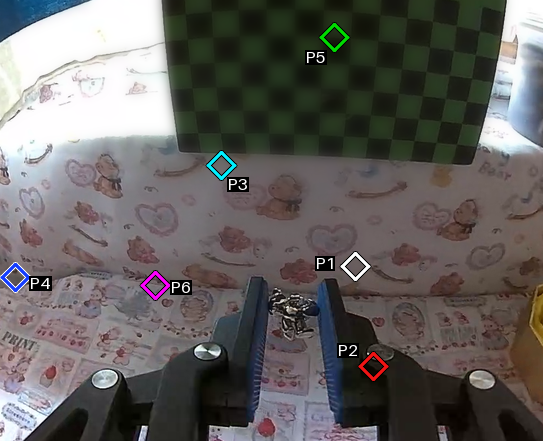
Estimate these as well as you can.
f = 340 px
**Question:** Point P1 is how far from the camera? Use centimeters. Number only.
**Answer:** 26.0

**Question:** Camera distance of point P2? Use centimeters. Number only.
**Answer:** 7.3

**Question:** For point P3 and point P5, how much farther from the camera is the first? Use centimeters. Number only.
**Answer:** 7.7

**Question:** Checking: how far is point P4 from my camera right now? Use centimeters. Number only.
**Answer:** 31.9

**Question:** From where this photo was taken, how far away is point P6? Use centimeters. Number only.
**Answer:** 28.9

